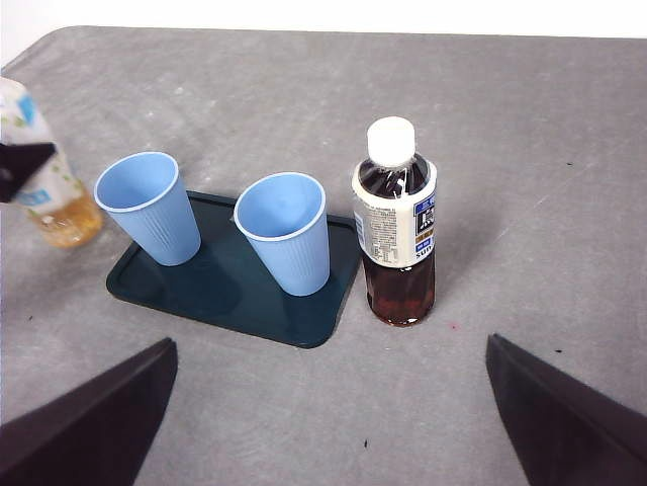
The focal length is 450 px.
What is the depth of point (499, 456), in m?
0.35
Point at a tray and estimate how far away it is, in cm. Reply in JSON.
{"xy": [225, 289], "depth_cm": 48.1}
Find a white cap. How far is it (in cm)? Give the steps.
Location: (391, 134)
Edges: (389, 116), (392, 166)
Span in pixels = sqrt((392 - 389)^2 + (166 - 116)^2) = 50 px
True span: about 3.3 cm
Distance = focal length * true span / span in pixels = 450 * 3.3 / 50 = 29.7 cm
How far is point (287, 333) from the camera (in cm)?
43.7
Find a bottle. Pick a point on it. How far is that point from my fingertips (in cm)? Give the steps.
Where the fingertips would meet: pixel (335, 351), depth: about 12.3 cm
Bottle: pixel (394, 182), depth: about 30.6 cm
Ahead = object depth - fingertip depth = 30.6 - 12.3 = 18.3 cm
Right of the fingertips: about 4.1 cm
Down from the fingertips: about -6.9 cm
Straight-line distance = sqrt(ahead^2 + right^2 + down^2) = sqrt(18.3^2 + 4.1^2 + (-6.9)^2) = 20.0 cm
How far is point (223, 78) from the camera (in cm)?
74.0
